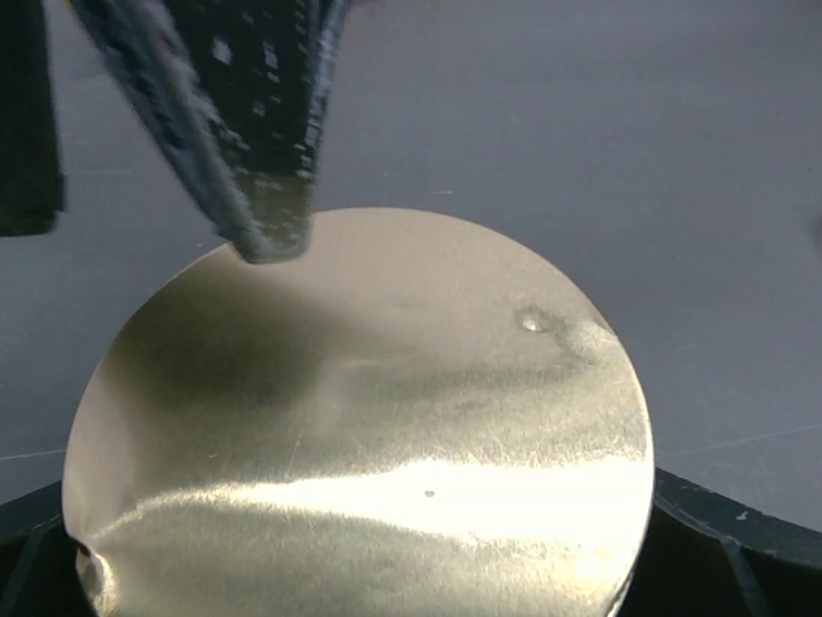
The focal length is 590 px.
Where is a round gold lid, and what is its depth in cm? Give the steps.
Pixel: (357, 482)
Opposite edges: (66, 464), (652, 464)
Apparent size = 652 - 66 = 586 px
Physical size ≈ 7.9 cm
Depth = focal length * physical size / apparent size = 590 * 7.9 / 586 = 8.0 cm
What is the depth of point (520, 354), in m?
0.085
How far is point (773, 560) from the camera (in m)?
0.065
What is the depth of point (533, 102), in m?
0.236
